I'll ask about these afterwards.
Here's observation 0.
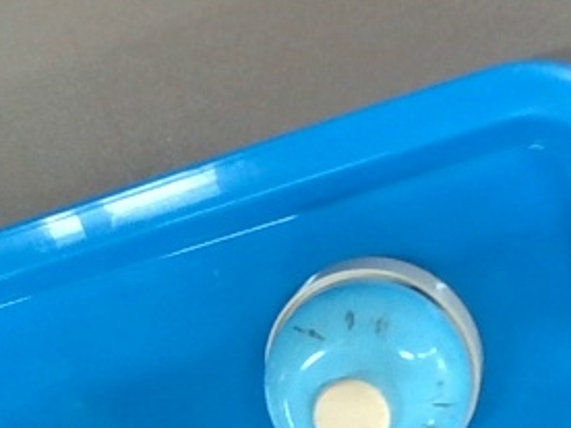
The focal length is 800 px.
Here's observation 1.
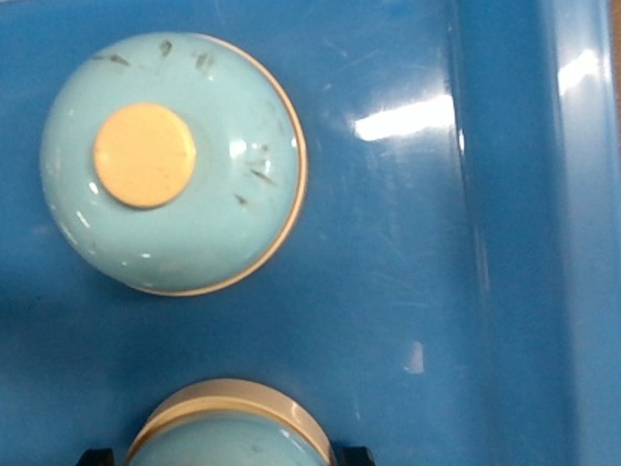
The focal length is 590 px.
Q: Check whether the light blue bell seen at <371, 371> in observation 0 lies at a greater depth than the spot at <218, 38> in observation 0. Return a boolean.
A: False
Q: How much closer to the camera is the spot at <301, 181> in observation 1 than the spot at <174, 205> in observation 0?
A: 9 cm
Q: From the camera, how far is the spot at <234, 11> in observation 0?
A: 25 cm
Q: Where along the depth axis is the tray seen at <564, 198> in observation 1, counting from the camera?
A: 13 cm
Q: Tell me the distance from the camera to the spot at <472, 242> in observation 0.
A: 23 cm
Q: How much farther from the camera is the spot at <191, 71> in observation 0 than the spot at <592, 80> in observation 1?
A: 13 cm
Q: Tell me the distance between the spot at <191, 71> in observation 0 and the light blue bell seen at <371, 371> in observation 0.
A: 11 cm
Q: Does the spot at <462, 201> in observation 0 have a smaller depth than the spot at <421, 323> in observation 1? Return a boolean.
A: False
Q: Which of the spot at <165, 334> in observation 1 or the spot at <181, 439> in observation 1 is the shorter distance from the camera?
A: The spot at <181, 439> in observation 1
